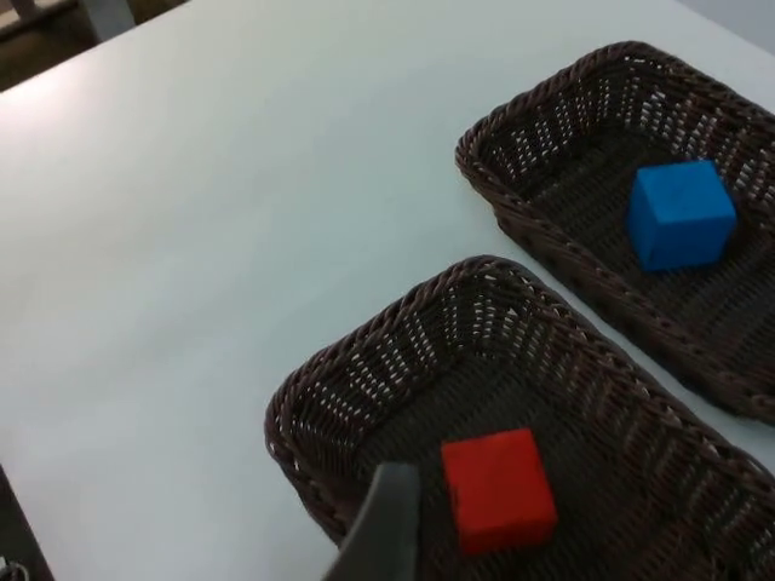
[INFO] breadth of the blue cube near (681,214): 7 cm
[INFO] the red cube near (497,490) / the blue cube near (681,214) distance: 22 cm
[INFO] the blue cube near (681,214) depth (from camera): 47 cm
